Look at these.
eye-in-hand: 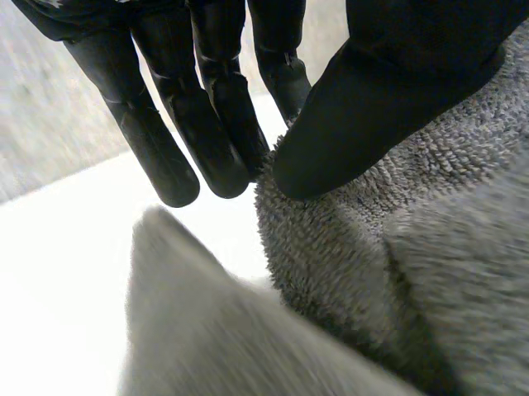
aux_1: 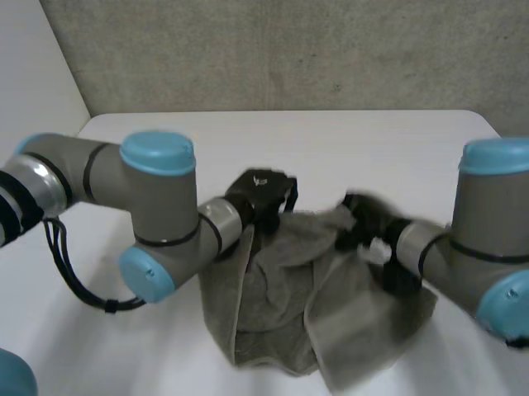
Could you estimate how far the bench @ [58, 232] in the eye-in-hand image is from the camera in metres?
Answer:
0.341 m
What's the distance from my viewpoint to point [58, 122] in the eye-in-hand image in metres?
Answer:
0.540 m
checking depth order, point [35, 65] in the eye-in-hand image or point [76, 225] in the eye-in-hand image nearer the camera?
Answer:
point [76, 225] in the eye-in-hand image
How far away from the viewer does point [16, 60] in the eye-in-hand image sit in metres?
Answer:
0.488 m
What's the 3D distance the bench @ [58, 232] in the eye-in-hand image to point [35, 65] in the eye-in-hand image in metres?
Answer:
0.329 m
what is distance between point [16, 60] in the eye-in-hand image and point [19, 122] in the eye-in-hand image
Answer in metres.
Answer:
0.091 m
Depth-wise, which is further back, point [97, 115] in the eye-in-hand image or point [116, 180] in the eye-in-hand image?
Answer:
point [97, 115] in the eye-in-hand image
